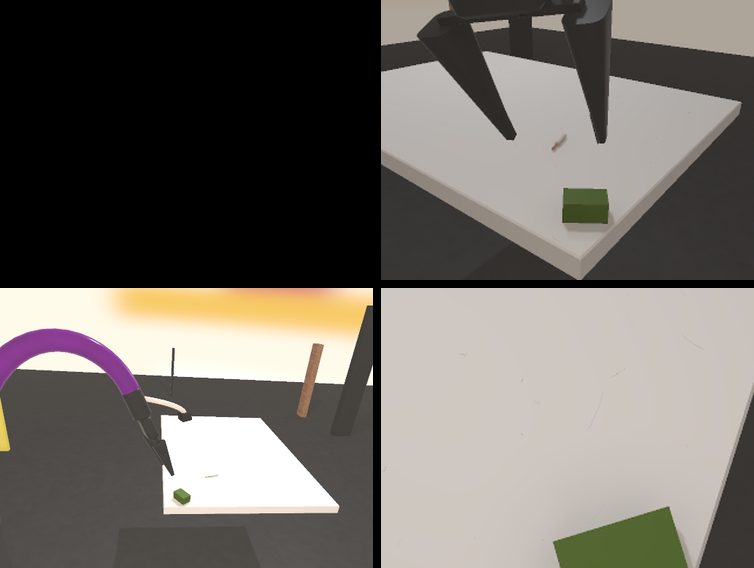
Is the surface at column 736, row 531 farther from the camera than the surface at column 557, row 567, or is it the other way around? Tell me briefly.
the surface at column 736, row 531

From the camera, how far is the surface at column 441, row 440 in metres? Tell me briefly.
0.259 metres from the camera.

please estimate depth for the block at column 622, row 560
Answer in metres. Tell me briefly.
Maybe 0.228 metres.

Depth reading at the surface at column 685, row 345 in metres? Tell me briefly.
The surface at column 685, row 345 sits about 0.270 metres away.

Give me the range from the camera to the surface at column 519, row 536. Answer in metres. Tell me briefly.
The camera is 0.252 metres from the surface at column 519, row 536.

